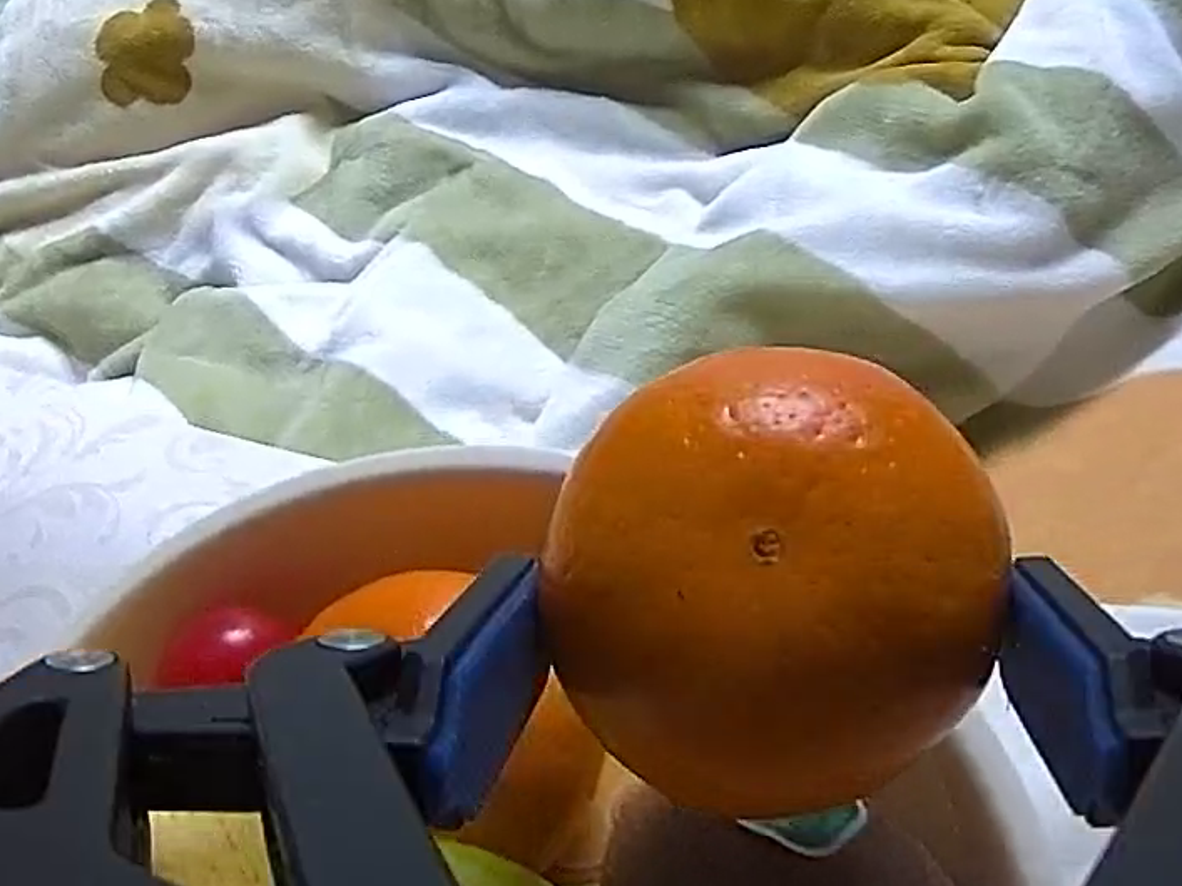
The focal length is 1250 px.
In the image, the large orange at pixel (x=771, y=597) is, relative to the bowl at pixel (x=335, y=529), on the right.
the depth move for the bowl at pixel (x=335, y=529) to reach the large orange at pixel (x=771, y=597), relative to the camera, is closer
